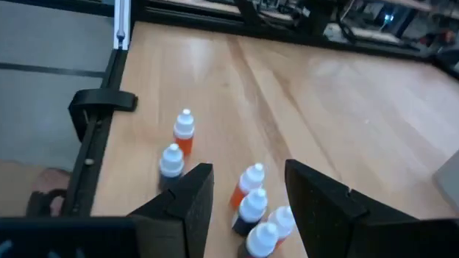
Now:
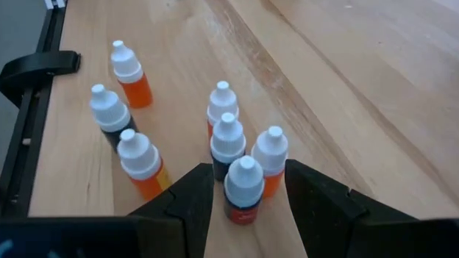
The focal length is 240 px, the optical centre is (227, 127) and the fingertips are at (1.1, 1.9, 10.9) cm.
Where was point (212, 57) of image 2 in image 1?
[240, 128]
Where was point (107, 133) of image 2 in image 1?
[164, 176]
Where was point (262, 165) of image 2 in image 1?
[276, 231]
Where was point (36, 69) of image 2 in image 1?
[101, 103]
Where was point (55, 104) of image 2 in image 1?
[114, 135]
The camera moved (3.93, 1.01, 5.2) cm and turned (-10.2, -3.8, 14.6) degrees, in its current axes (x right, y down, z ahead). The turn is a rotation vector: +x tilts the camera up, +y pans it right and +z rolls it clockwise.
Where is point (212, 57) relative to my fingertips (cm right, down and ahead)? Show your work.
Same point in image 1: (240, 128)
Lens distortion: small
With the camera's turn undone = (240, 128) rotated by (10.2, 3.8, -14.6) degrees = (251, 80)
Parallax in x = 251 − 212 = 39 px
Pixels from centre = 251 − 227 = 24 px
Depth = (focal length × move right − pixels from centre × move ahead) ÷ parallax = (240 × 3.93 − 24 × 5.2) ÷ 39 = (943.2 − 124.8) ÷ 39 = 818.4 ÷ 39 = 21.0 cm
Right of the camera = (x − centre x) × depth ÷ focal length = (212 − 227) × 21.0 ÷ 240 = -1.3 cm
Down from the camera = (y − centre y) × depth ÷ focal length = (57 − 127) × 21.0 ÷ 240 = -6.1 cm
From the fingertips = (right, down, depth) − fingertips = (-1.3, -6.1, 21.0) − (1.1, 1.9, 10.9) = (-2.4, -8.0, 10.1) cm
Between the fingers? no
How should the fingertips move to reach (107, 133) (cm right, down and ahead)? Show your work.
Same point in image 1: (164, 176)
Lens distortion: small
With the camera's turn undone = (164, 176) rotated by (10.2, 3.8, -14.6) degrees = (190, 144)
Parallax in x = 190 − 107 = 83 px
Pixels from centre = 190 − 227 = -37 px
Depth = (focal length × move right − pixels from centre × move ahead) ÷ parallax = (240 × 3.93 − (-37) × 5.2) ÷ 83 = (943.2 − (-192.4)) ÷ 83 = 1135.6 ÷ 83 = 13.7 cm
Right of the camera = (x − centre x) × depth ÷ focal length = (107 − 227) × 13.7 ÷ 240 = -6.8 cm
Down from the camera = (y − centre y) × depth ÷ focal length = (133 − 127) × 13.7 ÷ 240 = 0.3 cm
From the fingertips = (right, down, depth) − fingertips = (-6.8, 0.3, 13.7) − (1.1, 1.9, 10.9) = (-7.9, -1.6, 2.8) cm
Between the fingers? no
